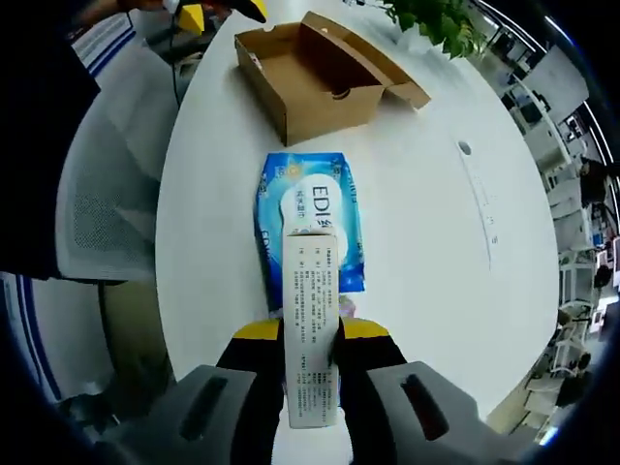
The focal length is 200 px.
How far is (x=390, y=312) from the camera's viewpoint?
24.6cm

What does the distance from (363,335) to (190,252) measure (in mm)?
247

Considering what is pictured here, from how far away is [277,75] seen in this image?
0.329 metres

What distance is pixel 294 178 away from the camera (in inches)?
9.44

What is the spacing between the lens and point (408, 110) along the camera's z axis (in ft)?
1.113

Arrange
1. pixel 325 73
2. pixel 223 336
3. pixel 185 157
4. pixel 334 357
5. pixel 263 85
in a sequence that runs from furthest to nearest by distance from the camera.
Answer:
pixel 325 73 > pixel 185 157 > pixel 263 85 > pixel 223 336 > pixel 334 357

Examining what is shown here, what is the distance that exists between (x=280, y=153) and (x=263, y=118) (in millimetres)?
124

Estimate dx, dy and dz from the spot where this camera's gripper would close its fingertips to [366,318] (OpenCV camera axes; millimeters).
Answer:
(61, 62, 115)

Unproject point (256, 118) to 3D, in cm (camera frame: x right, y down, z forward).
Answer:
(-9.3, -18.5, 29.9)

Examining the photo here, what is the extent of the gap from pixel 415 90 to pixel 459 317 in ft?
1.259

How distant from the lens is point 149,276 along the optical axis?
223 millimetres

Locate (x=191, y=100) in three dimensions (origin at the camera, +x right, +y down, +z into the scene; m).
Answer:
(-0.247, -0.265, 0.305)

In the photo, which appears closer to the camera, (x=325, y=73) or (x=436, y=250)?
(x=436, y=250)

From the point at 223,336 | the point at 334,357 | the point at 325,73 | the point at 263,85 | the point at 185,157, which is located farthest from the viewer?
the point at 325,73

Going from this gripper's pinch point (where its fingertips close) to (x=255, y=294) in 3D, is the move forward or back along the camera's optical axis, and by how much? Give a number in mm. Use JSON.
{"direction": "forward", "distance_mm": 111}

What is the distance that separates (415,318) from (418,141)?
1.000ft

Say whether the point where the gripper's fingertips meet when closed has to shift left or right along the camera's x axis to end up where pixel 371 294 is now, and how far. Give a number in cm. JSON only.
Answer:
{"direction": "right", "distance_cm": 6.7}

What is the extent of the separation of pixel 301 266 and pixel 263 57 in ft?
1.610

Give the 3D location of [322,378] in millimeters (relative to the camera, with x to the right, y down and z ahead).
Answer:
(5, 77, 84)

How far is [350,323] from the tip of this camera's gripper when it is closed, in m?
0.034

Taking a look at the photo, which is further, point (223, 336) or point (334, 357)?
point (223, 336)

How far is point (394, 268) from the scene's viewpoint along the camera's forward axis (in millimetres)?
261

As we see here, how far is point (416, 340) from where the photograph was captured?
0.782ft

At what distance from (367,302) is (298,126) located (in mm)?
252

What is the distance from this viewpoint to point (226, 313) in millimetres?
229

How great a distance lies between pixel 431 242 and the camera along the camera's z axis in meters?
0.274

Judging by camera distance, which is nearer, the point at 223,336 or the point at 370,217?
the point at 223,336
